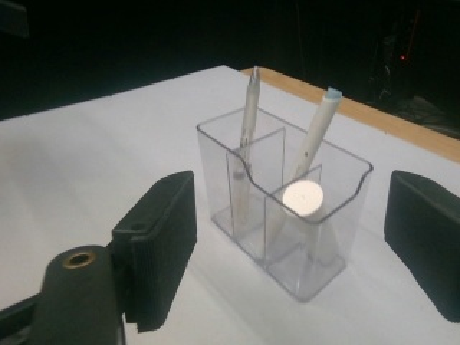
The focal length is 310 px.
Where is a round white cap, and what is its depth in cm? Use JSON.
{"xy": [302, 199], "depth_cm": 20.2}
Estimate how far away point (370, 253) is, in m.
0.274
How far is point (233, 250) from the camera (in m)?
0.277
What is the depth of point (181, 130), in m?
0.453
